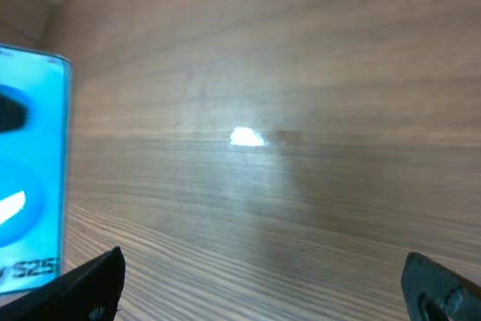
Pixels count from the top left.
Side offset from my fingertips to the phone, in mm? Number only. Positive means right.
-138
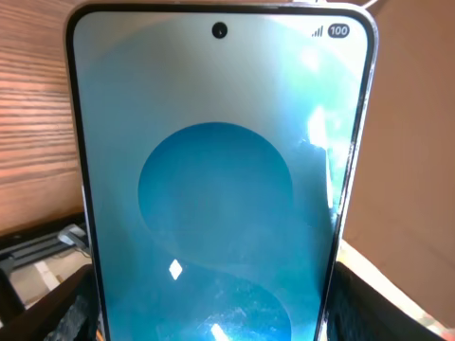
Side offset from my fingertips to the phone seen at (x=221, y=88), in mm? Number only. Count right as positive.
3
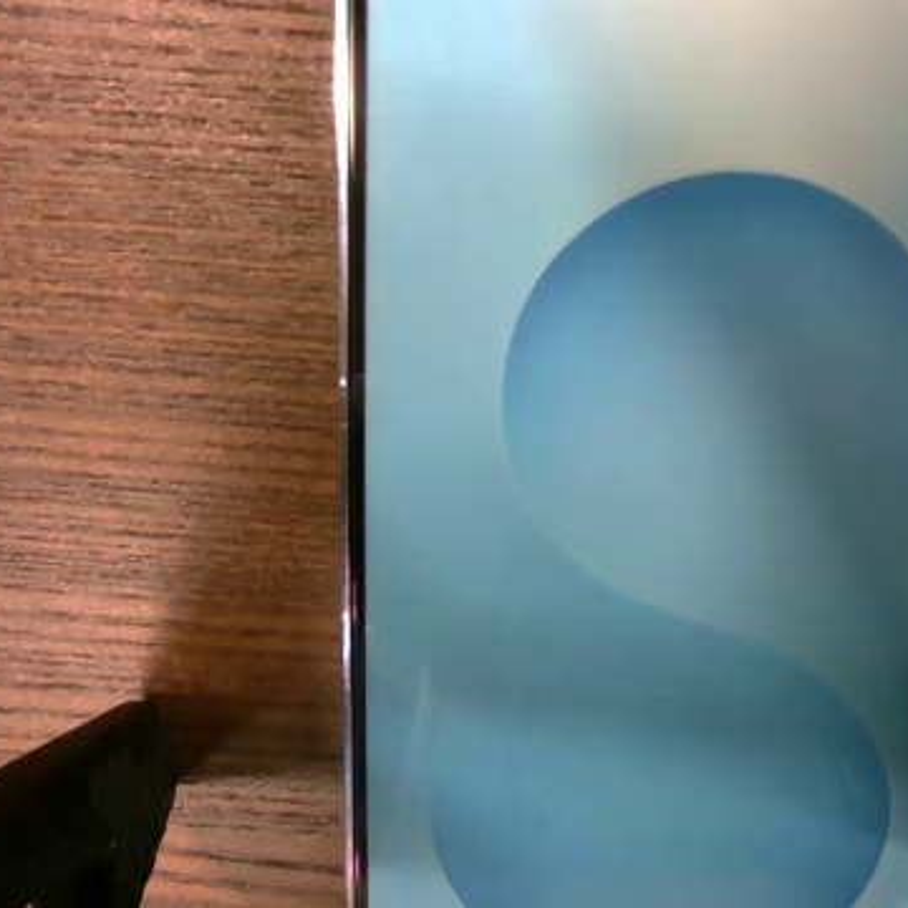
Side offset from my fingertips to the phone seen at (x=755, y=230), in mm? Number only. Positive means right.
17
